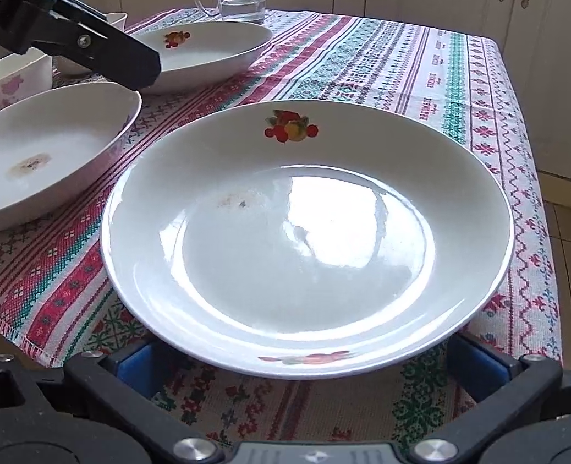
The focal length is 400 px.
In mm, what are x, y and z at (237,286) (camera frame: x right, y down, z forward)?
(-21, 23, 173)

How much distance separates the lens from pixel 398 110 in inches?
12.15

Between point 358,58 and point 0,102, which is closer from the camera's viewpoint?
point 0,102

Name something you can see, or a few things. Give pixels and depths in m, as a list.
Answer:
- largest plate (308, 233): 0.198 m

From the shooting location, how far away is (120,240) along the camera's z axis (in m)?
0.164

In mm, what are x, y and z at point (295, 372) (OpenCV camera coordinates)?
(2, 39, 109)

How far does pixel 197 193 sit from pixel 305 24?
405 millimetres

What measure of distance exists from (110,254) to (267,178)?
105 mm

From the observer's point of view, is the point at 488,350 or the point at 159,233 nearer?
the point at 488,350

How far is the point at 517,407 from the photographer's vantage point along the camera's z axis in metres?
0.064

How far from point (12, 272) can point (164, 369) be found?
0.130 metres

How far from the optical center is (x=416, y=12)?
91.2 centimetres

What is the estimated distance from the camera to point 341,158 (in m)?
0.237

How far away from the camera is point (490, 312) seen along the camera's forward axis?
16.0 centimetres

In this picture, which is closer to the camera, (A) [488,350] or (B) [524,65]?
(A) [488,350]

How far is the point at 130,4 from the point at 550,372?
148.1cm

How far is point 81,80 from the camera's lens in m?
0.404

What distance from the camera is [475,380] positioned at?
10.4cm
